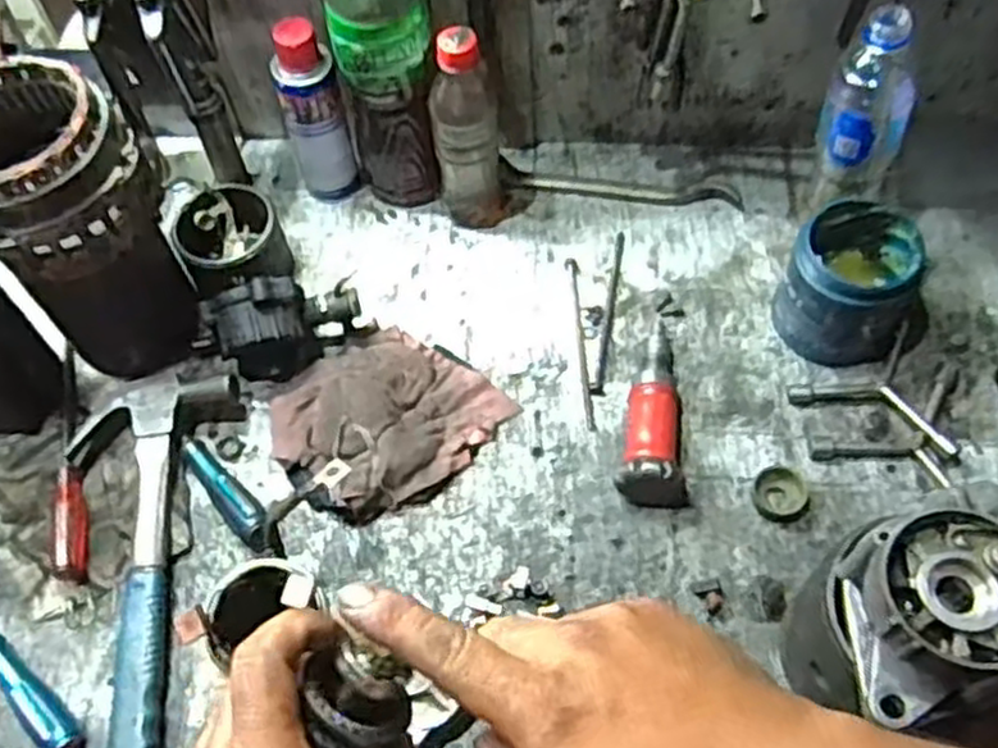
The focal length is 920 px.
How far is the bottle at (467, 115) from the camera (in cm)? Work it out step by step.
Opposite edges: (452, 25), (477, 229)
True span across the view ≈ 17.1 cm
Span in pixels = √((477 − 452)² + (229 − 25)²) = 206 px
Depth = focal length × true span / span in pixels = 920 × 17.1 / 206 = 76.4 cm
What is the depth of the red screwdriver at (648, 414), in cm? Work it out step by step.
Opposite edges: (662, 320), (676, 510)
True span across the view ≈ 14.7 cm
Span in pixels = √((676 − 662)² + (510 − 320)²) = 191 px
Depth = focal length × true span / span in pixels = 920 × 14.7 / 191 = 70.8 cm
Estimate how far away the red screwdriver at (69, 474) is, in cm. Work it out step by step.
Opposite edges: (69, 342), (68, 583)
True span across the view ≈ 19.2 cm
Span in pixels = √((69 − 68)² + (583 − 342)²) = 241 px
Depth = focal length × true span / span in pixels = 920 × 19.2 / 241 = 73.3 cm
